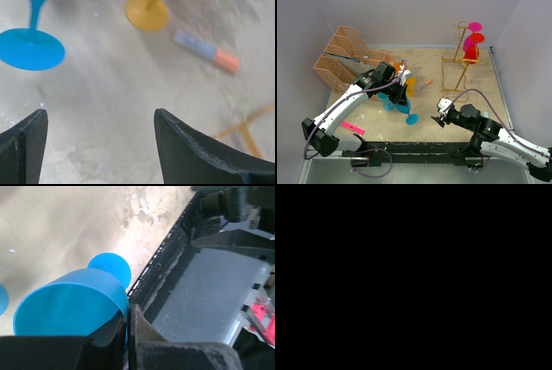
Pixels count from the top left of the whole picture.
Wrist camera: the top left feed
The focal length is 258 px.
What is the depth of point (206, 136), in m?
0.10
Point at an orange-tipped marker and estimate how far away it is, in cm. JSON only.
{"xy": [206, 52], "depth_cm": 40.9}
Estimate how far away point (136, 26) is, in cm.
41.1
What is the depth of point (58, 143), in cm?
33.0
